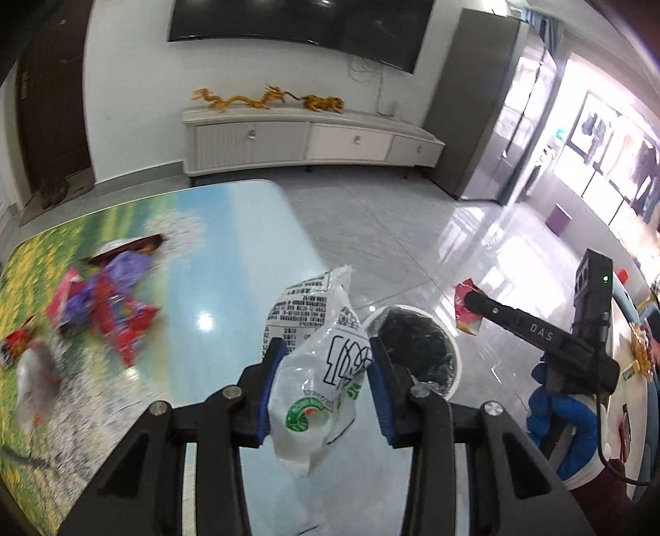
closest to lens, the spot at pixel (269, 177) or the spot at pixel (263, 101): The spot at pixel (263, 101).
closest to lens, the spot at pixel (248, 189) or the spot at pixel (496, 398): The spot at pixel (248, 189).
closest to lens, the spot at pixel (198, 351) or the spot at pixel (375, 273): The spot at pixel (198, 351).
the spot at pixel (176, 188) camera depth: 114.3 centimeters.
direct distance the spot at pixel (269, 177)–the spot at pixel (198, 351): 134.6 centimeters.
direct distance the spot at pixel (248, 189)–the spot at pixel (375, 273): 71.9 centimeters.
